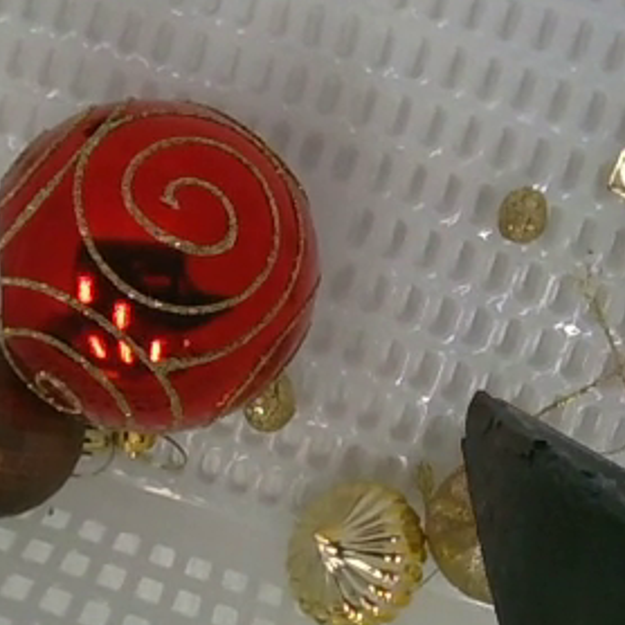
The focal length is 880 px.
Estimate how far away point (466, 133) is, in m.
0.234
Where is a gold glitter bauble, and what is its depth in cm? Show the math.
Position in the image: (356, 542)
Opposite edges: (288, 558), (423, 558)
Size in pixels = 423 - 288 = 135 px
Physical size ~ 3.6 cm
Distance from the camera = focal length * physical size / size in pixels = 880 * 3.6 / 135 = 23.5 cm
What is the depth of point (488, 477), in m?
0.137
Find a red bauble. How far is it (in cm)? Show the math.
Position in the image: (158, 257)
Opposite edges: (151, 101), (164, 431)
Size in pixels = sqrt((164 - 151)**2 + (431 - 101)**2) = 330 px
Physical size ~ 7.1 cm
Distance from the camera = focal length * physical size / size in pixels = 880 * 7.1 / 330 = 18.9 cm
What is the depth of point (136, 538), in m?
0.247
